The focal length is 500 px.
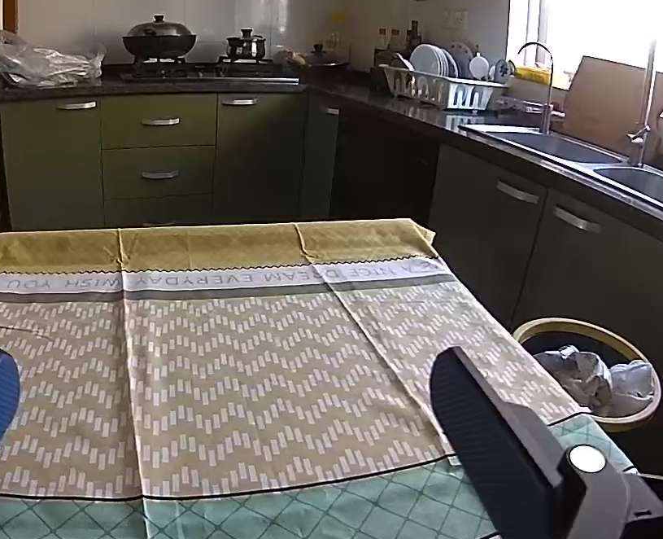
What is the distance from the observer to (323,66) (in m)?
2.111

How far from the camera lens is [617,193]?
2.927 ft

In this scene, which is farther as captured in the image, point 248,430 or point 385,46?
point 385,46

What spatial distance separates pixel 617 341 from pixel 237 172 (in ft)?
5.552

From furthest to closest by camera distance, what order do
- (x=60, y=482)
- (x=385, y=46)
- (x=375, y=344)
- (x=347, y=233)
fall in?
(x=385, y=46) → (x=347, y=233) → (x=375, y=344) → (x=60, y=482)

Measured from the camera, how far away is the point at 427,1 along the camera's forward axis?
1.986 meters

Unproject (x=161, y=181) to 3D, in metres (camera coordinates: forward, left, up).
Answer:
(1.908, 0.680, 0.350)

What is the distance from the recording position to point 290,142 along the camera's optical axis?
2.080 meters

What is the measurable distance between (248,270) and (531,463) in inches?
22.11

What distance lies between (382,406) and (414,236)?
367 millimetres

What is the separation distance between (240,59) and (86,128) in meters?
0.781

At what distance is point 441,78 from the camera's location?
1617 millimetres

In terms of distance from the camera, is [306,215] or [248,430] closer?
[248,430]

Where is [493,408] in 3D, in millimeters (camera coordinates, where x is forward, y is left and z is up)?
(90, -32, -26)

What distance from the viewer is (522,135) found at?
1393 mm

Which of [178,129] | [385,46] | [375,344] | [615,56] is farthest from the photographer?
[385,46]

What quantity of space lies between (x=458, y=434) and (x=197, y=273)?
1.751 ft

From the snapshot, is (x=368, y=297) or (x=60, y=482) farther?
(x=368, y=297)

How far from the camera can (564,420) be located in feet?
1.395

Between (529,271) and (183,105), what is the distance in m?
1.417

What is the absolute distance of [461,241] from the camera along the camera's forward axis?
1314 millimetres

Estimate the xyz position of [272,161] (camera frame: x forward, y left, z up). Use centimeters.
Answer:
(208.4, 24.8, 45.7)

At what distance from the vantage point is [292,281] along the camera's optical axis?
2.005 ft
